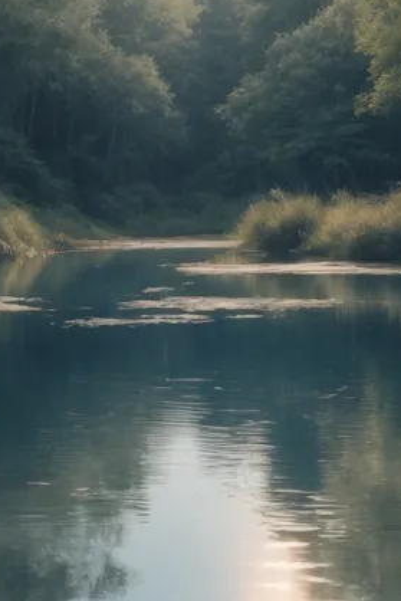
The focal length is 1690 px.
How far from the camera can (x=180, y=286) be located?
40.6 metres

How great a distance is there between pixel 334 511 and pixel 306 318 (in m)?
17.8

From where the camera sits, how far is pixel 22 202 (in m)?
69.7

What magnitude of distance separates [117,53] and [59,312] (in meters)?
46.8

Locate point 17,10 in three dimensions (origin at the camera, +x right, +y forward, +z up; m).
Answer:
(-7.76, 71.77, 12.31)

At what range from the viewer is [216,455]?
648 inches

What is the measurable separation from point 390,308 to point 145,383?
39.0 ft

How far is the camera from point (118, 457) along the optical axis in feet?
53.4

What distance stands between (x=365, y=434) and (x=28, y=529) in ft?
19.5

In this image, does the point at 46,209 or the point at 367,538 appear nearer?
the point at 367,538

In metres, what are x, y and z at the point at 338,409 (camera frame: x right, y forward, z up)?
(1.62, 19.86, -1.28)

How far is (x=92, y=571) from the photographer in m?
11.4

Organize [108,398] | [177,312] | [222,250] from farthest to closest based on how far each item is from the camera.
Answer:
[222,250] → [177,312] → [108,398]

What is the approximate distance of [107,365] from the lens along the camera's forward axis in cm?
2445

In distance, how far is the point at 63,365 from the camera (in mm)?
24273

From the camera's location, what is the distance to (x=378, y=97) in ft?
170

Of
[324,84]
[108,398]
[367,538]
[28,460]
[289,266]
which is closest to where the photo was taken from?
[367,538]

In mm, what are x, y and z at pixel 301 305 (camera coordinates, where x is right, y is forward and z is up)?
(2033, 34112, -102)

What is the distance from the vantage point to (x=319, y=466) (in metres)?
15.9

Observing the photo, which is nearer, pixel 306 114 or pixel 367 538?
pixel 367 538

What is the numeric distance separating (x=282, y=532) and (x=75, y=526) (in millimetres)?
1588

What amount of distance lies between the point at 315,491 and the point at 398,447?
8.26ft

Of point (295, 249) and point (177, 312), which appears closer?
point (177, 312)
